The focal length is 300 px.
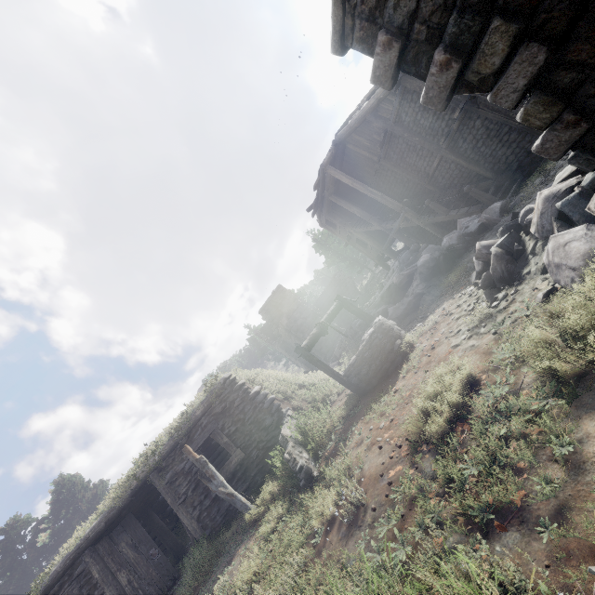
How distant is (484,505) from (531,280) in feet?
12.0

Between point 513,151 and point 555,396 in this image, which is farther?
point 513,151

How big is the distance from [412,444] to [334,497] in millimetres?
1410

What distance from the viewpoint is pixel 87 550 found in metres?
8.26

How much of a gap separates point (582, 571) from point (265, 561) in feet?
14.1

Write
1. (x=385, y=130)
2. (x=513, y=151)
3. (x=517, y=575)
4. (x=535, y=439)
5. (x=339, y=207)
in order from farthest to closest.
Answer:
(x=339, y=207)
(x=385, y=130)
(x=513, y=151)
(x=535, y=439)
(x=517, y=575)

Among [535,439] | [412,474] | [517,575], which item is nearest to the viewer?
[517,575]

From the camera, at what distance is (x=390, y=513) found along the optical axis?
3205 mm

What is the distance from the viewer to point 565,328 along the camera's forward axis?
2.84 m

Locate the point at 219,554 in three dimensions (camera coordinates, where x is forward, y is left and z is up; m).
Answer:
(6.73, 1.76, -5.82)

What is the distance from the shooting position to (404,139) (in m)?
15.3

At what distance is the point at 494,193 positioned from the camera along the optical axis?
14.5 m

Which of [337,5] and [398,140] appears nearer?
[337,5]

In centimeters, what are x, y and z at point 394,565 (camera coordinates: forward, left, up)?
(268, -87, -241)

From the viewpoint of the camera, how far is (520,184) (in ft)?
43.9

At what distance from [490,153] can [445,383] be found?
13604mm

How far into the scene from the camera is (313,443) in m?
6.26

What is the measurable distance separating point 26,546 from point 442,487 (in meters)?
50.3

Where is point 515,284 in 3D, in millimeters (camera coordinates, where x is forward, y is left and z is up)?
(4914, -3601, 207)

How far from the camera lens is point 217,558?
6.65m

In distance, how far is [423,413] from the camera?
3920 millimetres

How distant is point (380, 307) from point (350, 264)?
1173 inches

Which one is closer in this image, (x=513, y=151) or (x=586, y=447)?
(x=586, y=447)
